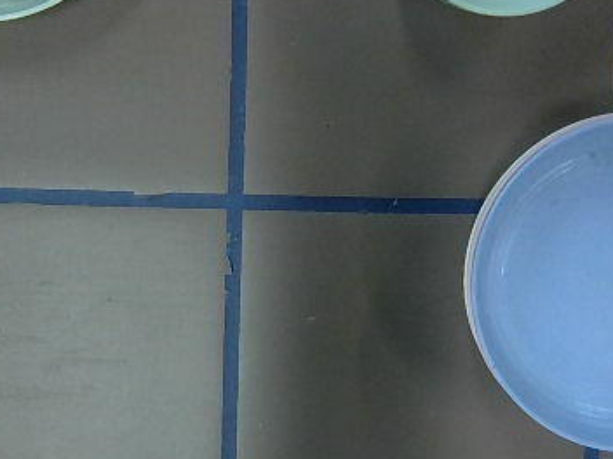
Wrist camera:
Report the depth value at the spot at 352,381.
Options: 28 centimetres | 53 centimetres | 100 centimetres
53 centimetres
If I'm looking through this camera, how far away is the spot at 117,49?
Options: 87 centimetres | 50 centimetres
50 centimetres
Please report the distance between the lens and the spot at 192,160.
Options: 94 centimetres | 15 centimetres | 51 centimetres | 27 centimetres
51 centimetres
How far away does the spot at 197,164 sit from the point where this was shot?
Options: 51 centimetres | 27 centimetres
51 centimetres
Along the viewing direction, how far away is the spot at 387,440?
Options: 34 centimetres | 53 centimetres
53 centimetres
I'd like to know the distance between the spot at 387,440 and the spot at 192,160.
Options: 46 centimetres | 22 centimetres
22 centimetres
